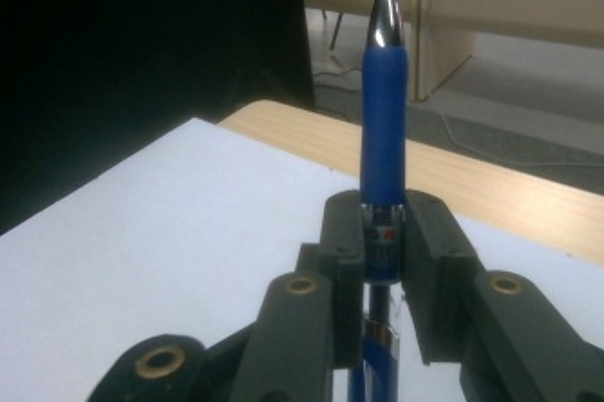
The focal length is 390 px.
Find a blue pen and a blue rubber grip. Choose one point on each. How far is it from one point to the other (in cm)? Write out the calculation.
Blue pen: pixel (371, 390), depth ≈ 8.9 cm
Blue rubber grip: pixel (386, 60), depth ≈ 8.6 cm
Gap in the image plane ≈ 7.4 cm
Depth gap = 8.9 − 8.6 = 0.3 cm
Total distance = √(gap in the image plane² + depth gap²) = √(7.4² + 0.3²) = 7.4 cm
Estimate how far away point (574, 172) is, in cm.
135.9
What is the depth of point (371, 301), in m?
0.090
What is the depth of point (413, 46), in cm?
156.6
